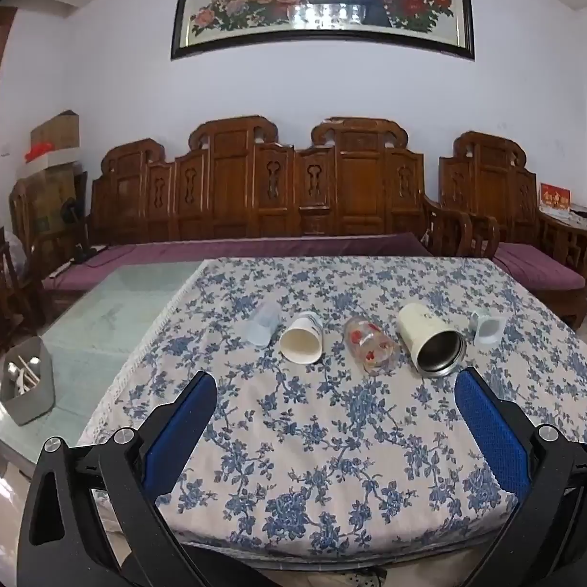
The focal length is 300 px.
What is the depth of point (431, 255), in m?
1.31
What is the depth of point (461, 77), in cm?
129.2
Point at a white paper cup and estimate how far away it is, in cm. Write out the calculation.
Pixel: (301, 344)
Edges: (281, 337), (322, 337)
Span in pixels = 322 − 281 = 41 px
True span ≈ 6.9 cm
Depth = focal length × true span ÷ span in pixels = 300 × 6.9 ÷ 41 = 50.5 cm
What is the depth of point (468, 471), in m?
0.29
